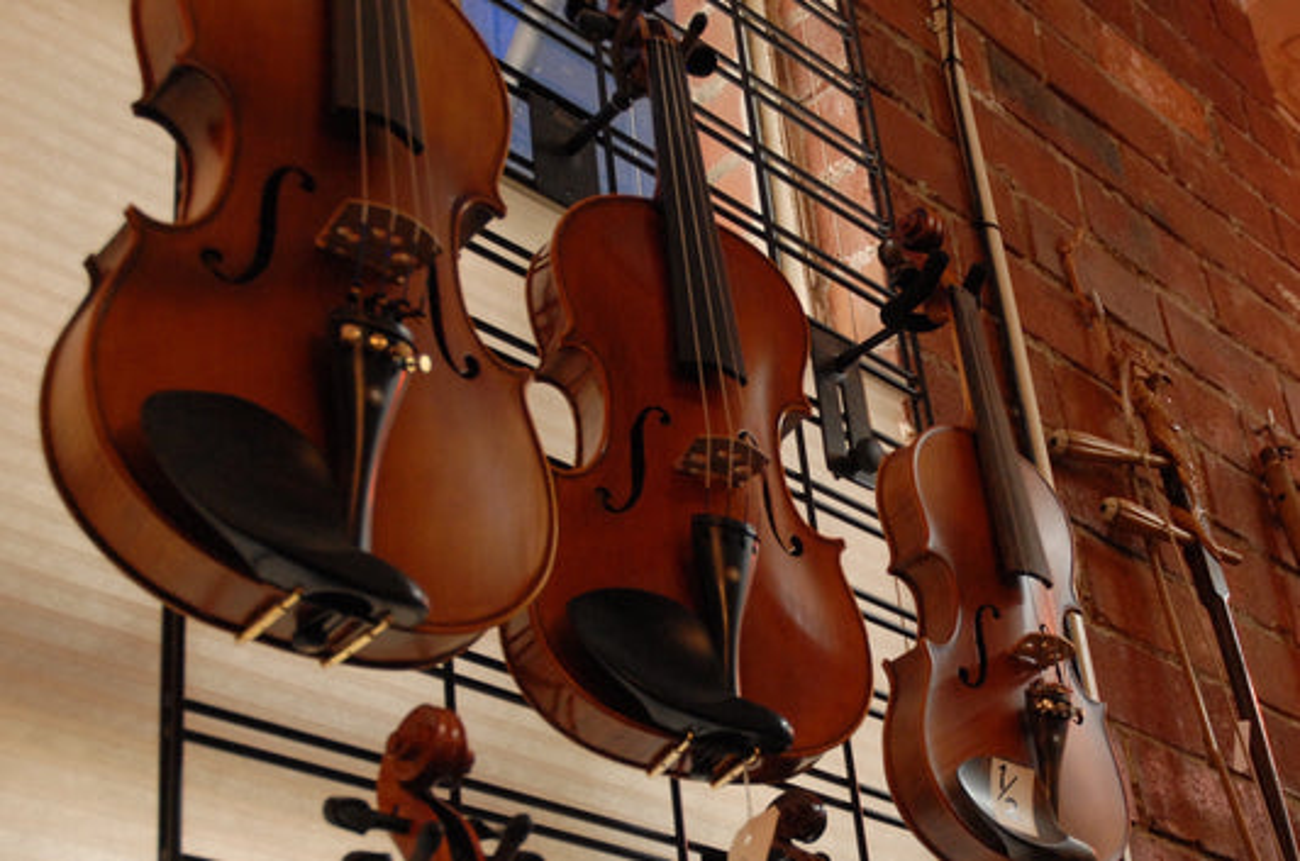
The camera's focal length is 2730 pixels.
**Report the depth value at the spot at pixel (245, 596). [m] Answer in JSON.**
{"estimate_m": 1.17}

**Range to the brick @ (1054, 115), in m? Answer in JSON.**
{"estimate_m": 2.46}

**Guess how far the violin string @ (701, 254) is from the lens. [m] Answer in JSON.**
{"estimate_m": 1.52}

